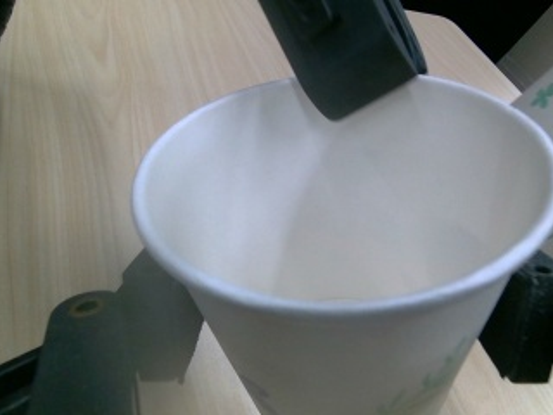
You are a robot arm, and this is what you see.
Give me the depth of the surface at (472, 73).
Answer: 20.2 inches
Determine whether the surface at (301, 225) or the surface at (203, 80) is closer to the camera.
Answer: The surface at (301, 225)
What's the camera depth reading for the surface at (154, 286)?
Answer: 3.0 inches
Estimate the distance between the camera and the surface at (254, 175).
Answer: 3.8 inches
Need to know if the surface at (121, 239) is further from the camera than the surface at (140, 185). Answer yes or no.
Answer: Yes
